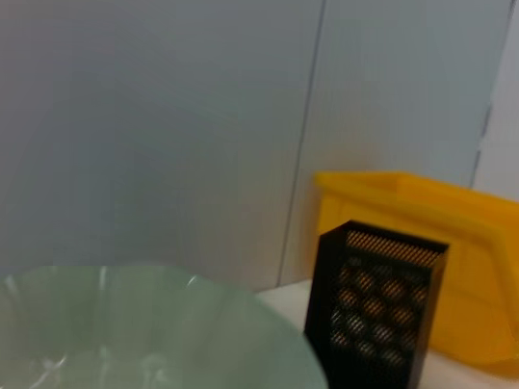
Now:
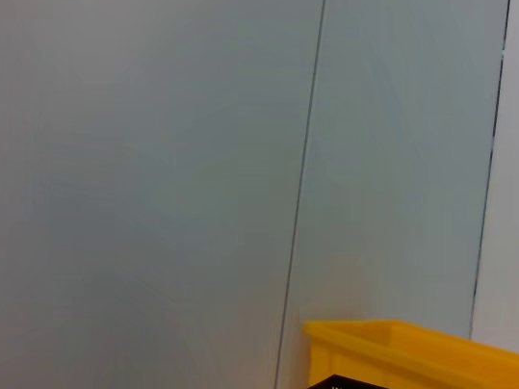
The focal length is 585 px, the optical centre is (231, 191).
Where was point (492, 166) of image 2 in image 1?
[513, 14]
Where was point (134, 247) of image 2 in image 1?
[150, 91]
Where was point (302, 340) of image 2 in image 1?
[313, 189]
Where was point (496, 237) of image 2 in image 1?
[509, 90]
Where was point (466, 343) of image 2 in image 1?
[475, 193]
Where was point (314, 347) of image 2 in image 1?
[325, 194]
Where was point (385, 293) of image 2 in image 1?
[395, 145]
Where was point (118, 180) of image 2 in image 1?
[132, 15]
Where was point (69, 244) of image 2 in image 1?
[84, 84]
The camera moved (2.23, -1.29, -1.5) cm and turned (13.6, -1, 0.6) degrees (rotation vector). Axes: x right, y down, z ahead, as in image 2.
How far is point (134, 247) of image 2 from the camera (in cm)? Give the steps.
In image 1: (150, 91)
Lens distortion: small
With the camera's turn undone = (150, 91) rotated by (-13.6, 1, -0.6) degrees = (161, 232)
Parallax in x = 161 - 134 = 27 px
Pixels from centre = 161 - 231 = -70 px
Depth = (focal length * move right - pixels from centre * move ahead) / parallax = (585 * 2.23 - (-70) * (-1.5)) / 27 = (1304.55 - 105) / 27 = 1199.55 / 27 = 44.4 cm
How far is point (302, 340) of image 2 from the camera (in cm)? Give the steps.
In image 1: (313, 189)
Lens distortion: small
With the camera's turn undone = (313, 189) rotated by (-13.6, 1, -0.6) degrees = (327, 330)
Parallax in x = 327 - 302 = 25 px
Pixels from centre = 327 - 231 = 96 px
Depth = (focal length * move right - pixels from centre * move ahead) / parallax = (585 * 2.23 - 96 * (-1.5)) / 25 = (1304.55 - (-144)) / 25 = 1448.55 / 25 = 57.9 cm
